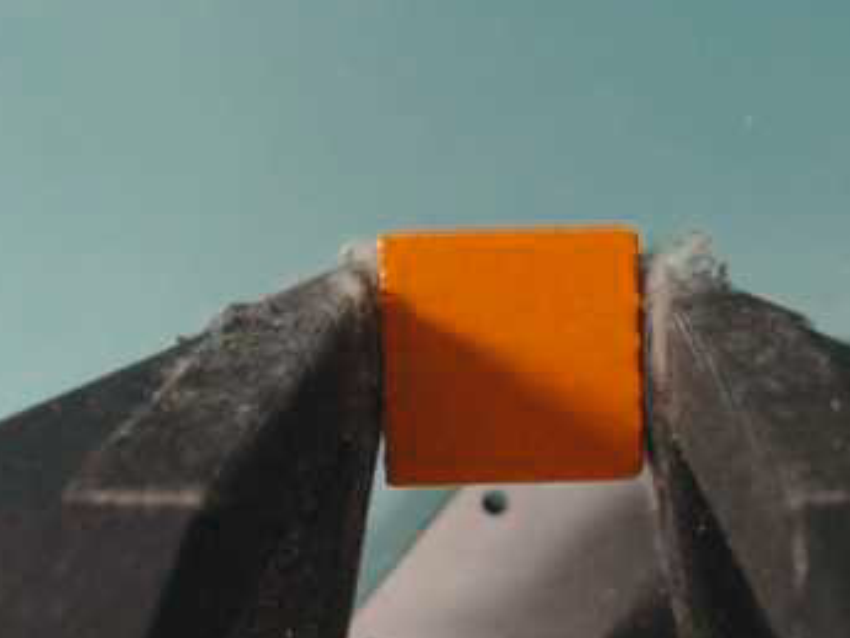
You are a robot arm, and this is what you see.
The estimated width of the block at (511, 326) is 2.4cm.
